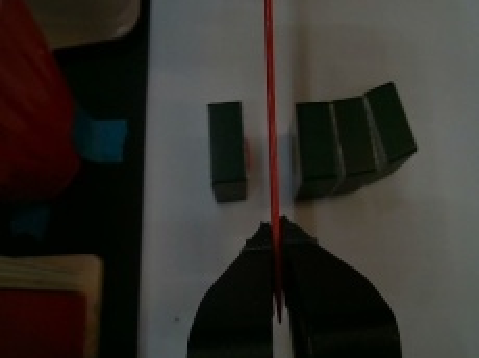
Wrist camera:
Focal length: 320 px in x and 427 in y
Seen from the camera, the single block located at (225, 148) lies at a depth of 0.174 m.
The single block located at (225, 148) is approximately 0.017 m in width.
